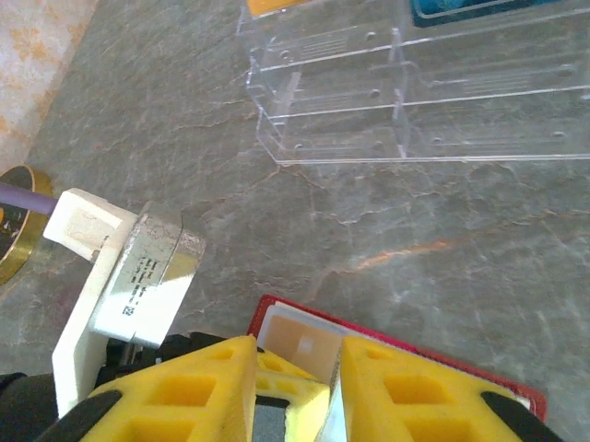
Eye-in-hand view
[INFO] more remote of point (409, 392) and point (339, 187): Point (339, 187).
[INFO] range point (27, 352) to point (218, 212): 25.0 cm.
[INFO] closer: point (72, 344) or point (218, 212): Point (72, 344).
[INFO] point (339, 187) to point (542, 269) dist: 12.4 cm.
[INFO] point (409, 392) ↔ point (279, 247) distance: 18.2 cm.
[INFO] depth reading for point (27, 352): 35.0 cm.
